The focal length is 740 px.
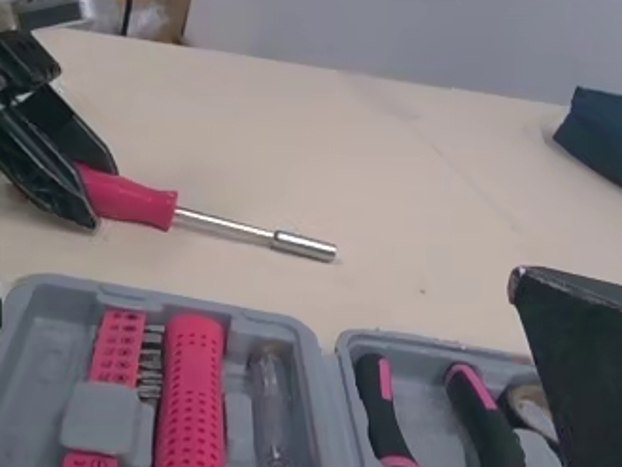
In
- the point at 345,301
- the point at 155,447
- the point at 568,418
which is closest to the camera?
the point at 568,418

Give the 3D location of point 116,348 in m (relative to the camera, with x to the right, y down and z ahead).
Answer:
(-0.072, 0.043, 0.273)

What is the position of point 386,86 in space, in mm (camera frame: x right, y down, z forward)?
(71, -144, 753)

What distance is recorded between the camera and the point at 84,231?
1.202 feet

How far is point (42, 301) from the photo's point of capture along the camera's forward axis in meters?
0.287

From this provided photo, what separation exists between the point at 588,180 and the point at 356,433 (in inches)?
18.30

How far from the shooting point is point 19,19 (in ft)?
1.181

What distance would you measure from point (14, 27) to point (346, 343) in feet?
0.735

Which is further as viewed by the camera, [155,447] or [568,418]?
[155,447]

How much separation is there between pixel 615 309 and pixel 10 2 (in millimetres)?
342

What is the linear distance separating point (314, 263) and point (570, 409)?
1.023 ft

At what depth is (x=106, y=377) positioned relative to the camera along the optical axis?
25.8cm

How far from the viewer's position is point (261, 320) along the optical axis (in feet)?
1.019

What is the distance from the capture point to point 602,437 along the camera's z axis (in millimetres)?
86

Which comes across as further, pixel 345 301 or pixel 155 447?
pixel 345 301

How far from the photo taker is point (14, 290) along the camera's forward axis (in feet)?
0.928

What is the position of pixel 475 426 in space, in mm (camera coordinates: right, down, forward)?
(61, 72, 296)

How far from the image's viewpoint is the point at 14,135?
0.348m

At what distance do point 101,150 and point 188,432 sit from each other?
20.5 centimetres

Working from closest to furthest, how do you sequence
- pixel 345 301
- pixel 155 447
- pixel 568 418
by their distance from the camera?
pixel 568 418 < pixel 155 447 < pixel 345 301

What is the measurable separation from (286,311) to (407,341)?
0.058 meters

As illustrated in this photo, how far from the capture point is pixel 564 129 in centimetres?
74.0
